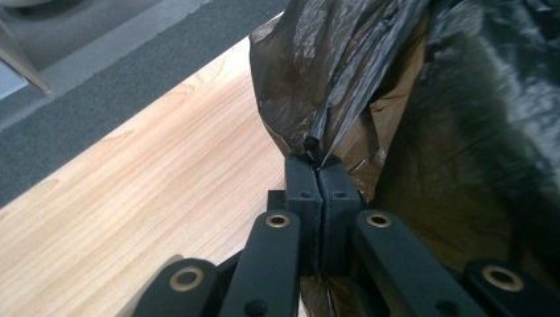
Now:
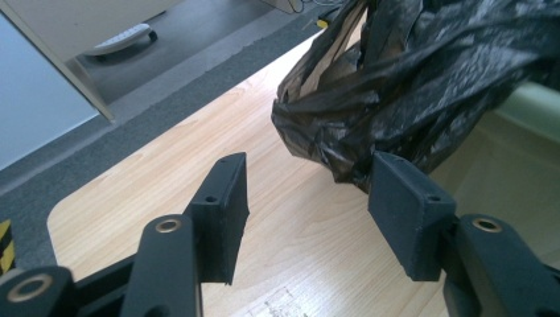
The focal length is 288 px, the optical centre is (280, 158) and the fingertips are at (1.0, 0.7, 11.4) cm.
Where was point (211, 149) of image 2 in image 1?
[152, 175]
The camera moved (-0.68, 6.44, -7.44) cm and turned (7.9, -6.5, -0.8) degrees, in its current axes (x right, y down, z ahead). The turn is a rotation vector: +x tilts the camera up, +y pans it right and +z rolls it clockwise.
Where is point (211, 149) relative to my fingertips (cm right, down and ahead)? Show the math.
Match in image 1: (152, 175)
Lens distortion: small
Without the rotation = (152, 175) rotated by (-7.9, 6.5, 0.8) degrees = (187, 212)
Parallax in y = 212 - 149 = 63 px
Pixels from centre = 212 - 158 = 54 px
Depth = (focal length * move down - pixels from centre * move ahead) / parallax = (288 * 6.44 - 54 * (-7.44)) / 63 = (1854.72 - (-401.76)) / 63 = 2256.48 / 63 = 35.8 cm
Right of the camera = (x - centre x) * depth / focal length = (211 - 280) * 35.8 / 288 = -8.6 cm
Down from the camera = (y - centre y) * depth / focal length = (149 - 158) * 35.8 / 288 = -1.1 cm
From the fingertips = (right, down, depth) - fingertips = (-8.6, -1.1, 35.8) - (1.0, 0.7, 11.4) = (-9.6, -1.8, 24.4) cm
If I closed now, would that point be between the fingertips? no
